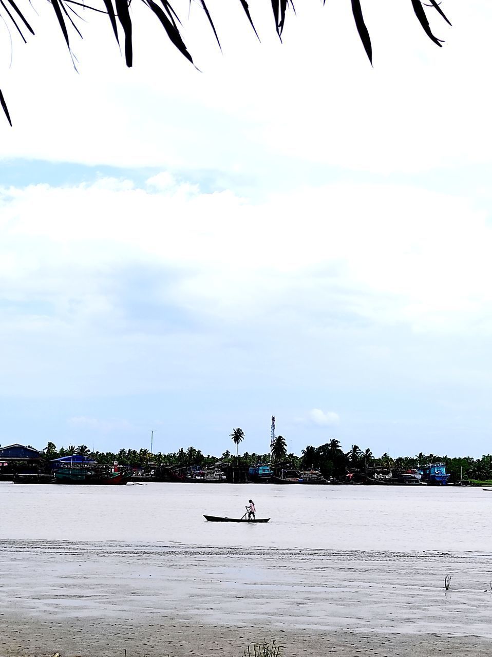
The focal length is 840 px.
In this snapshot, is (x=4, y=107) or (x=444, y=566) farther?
(x=444, y=566)

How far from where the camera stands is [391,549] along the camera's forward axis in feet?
184

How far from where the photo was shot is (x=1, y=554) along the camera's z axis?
45.3 metres

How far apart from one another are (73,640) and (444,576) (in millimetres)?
22080

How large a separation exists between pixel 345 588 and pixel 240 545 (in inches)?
888

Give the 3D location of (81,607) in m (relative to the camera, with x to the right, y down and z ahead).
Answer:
(-5.31, 9.02, 27.03)

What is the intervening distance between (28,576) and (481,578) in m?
20.1

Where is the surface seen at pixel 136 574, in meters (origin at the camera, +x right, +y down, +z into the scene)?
(-4.83, 10.83, 36.94)

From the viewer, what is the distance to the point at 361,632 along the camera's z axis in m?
23.6

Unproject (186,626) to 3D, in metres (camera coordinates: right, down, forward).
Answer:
(-1.72, 8.60, 24.12)

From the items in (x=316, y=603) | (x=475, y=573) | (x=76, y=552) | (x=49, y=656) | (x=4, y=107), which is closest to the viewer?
(x=4, y=107)

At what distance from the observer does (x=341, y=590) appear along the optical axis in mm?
32375

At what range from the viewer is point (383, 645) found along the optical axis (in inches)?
857

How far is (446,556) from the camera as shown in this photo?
5128cm

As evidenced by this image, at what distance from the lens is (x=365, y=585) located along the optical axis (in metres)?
34.0

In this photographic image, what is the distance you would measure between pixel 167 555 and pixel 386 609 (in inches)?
870

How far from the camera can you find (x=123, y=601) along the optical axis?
28.5 metres

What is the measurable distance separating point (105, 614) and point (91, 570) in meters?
12.6

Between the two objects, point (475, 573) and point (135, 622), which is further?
point (475, 573)

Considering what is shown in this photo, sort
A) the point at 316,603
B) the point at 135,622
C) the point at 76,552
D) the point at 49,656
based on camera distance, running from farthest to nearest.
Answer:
the point at 76,552 → the point at 316,603 → the point at 135,622 → the point at 49,656

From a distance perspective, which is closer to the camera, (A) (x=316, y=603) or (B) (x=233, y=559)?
(A) (x=316, y=603)

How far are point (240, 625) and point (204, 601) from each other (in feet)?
15.7

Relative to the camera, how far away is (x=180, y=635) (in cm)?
2277
